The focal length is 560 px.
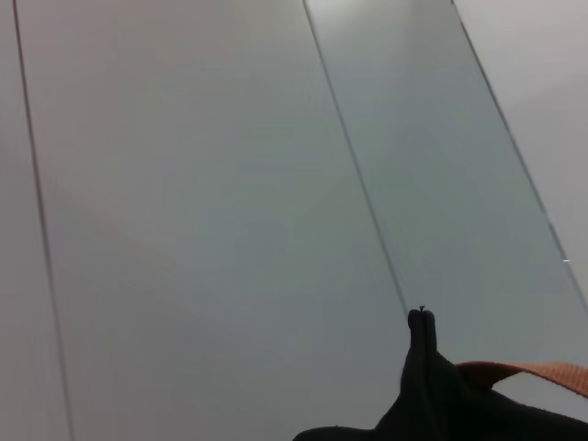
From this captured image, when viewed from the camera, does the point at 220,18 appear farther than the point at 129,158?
Yes

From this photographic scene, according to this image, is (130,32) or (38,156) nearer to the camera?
(38,156)

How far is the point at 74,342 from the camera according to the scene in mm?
442

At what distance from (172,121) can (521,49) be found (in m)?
0.719

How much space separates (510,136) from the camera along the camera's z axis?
1004mm

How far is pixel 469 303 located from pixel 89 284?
0.521 metres

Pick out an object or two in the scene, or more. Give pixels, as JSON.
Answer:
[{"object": "black bag", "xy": [432, 387]}]

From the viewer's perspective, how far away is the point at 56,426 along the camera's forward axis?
0.414m

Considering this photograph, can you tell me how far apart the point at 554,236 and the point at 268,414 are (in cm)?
65.8

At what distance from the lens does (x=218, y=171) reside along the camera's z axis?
23.27 inches

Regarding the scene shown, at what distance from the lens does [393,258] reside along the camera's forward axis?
72.3cm

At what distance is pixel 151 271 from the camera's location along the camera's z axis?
0.502 m

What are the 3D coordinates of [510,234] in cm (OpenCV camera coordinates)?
(35.2, 1.8, 89.1)

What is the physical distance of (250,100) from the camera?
658mm

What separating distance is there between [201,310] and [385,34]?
1.957 ft

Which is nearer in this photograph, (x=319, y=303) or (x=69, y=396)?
(x=69, y=396)

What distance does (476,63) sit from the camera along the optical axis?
1.030m

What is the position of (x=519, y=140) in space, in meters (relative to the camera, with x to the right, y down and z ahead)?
(0.411, -0.148, 1.002)
